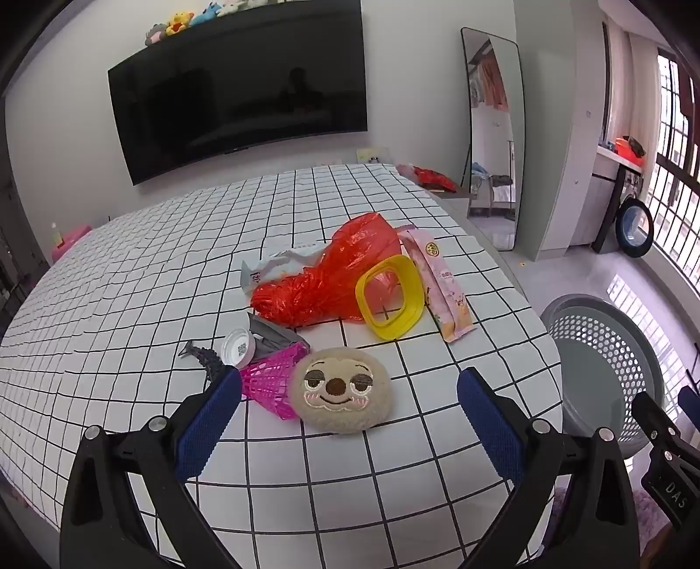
What's the grasp width for the pink snack wrapper?
[a] 1 cm
[b] 3 cm
[c] 2 cm
[b] 3 cm
Which lies at the greater depth: the pink shuttlecock or the pink snack wrapper?
[a] the pink shuttlecock
[b] the pink snack wrapper
[b] the pink snack wrapper
